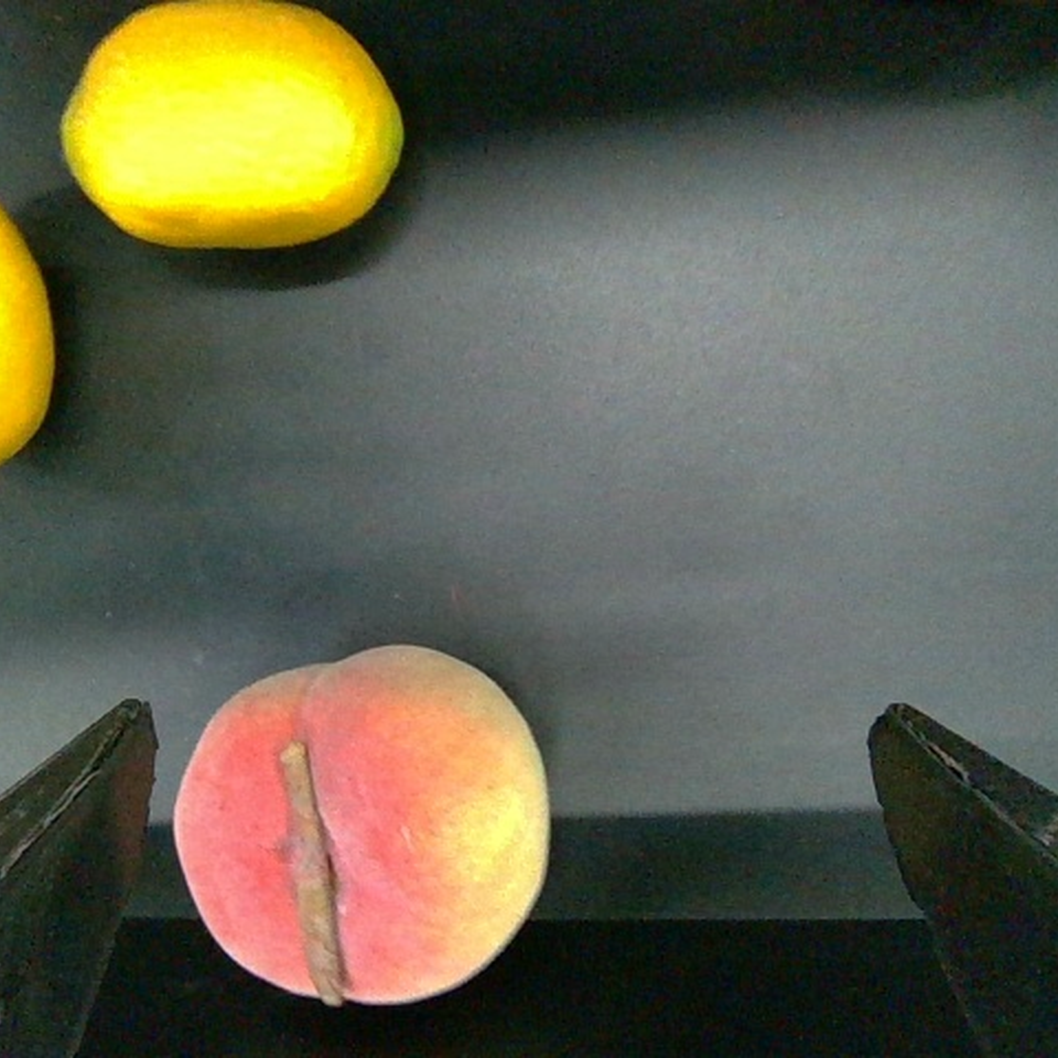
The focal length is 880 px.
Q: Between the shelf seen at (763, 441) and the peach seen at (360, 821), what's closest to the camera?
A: peach
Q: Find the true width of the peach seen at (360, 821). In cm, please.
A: 7.9
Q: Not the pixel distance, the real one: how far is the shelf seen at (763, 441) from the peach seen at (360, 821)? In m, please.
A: 0.137
